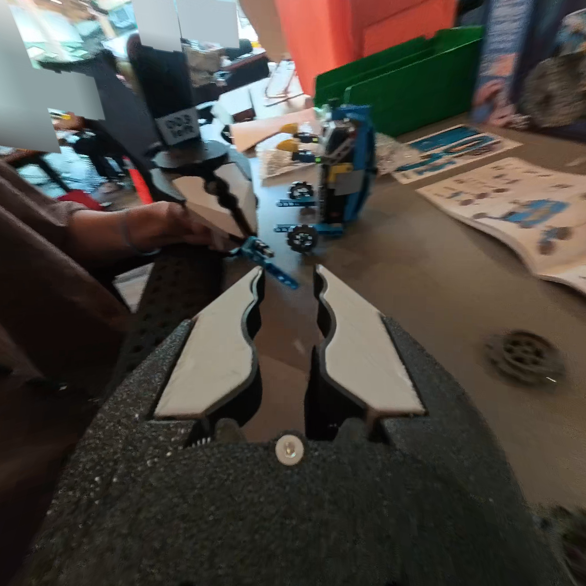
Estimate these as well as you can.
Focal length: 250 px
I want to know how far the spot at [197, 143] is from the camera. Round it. 27 cm.
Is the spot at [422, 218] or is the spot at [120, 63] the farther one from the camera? The spot at [120, 63].
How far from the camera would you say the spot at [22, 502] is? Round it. 20 cm.
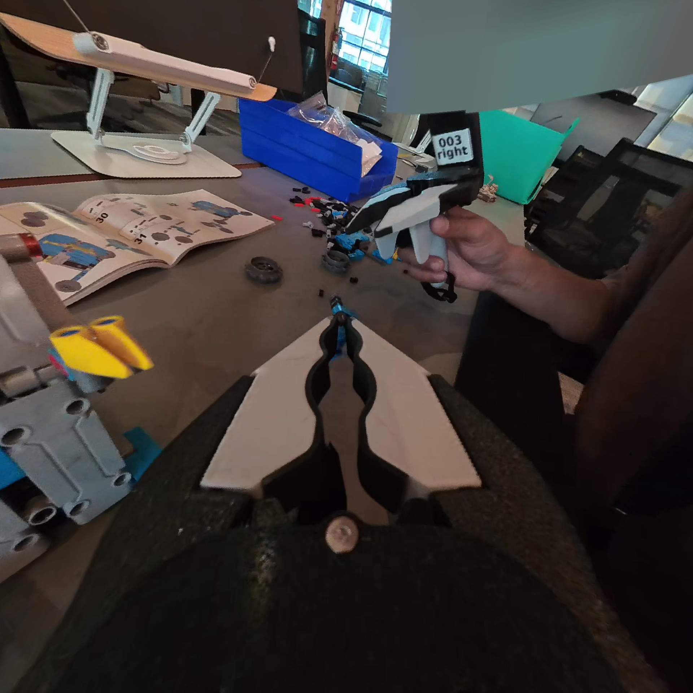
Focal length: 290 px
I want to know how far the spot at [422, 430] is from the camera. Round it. 8 cm.
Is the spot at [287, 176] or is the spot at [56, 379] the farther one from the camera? The spot at [287, 176].
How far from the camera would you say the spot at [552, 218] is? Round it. 130 cm.
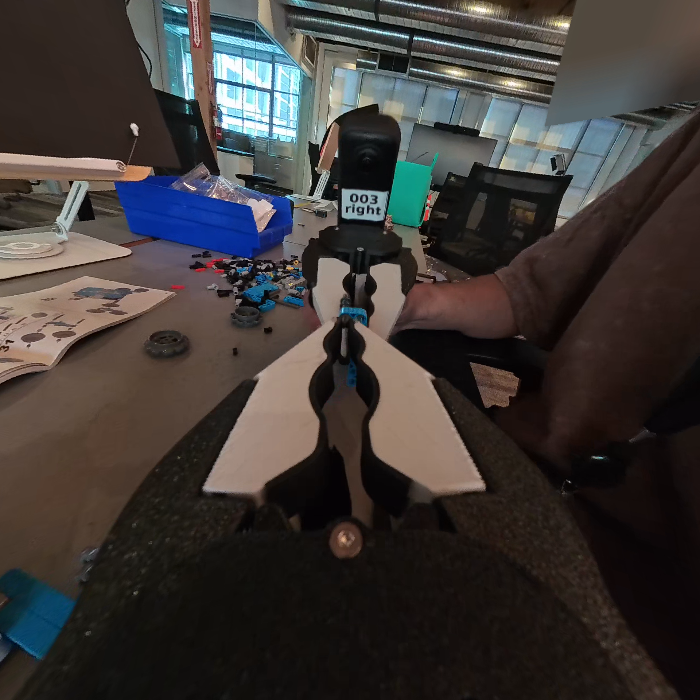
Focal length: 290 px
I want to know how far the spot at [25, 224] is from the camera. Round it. 208 cm.
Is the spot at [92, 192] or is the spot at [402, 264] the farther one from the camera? The spot at [92, 192].
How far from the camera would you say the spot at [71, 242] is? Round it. 50 cm.
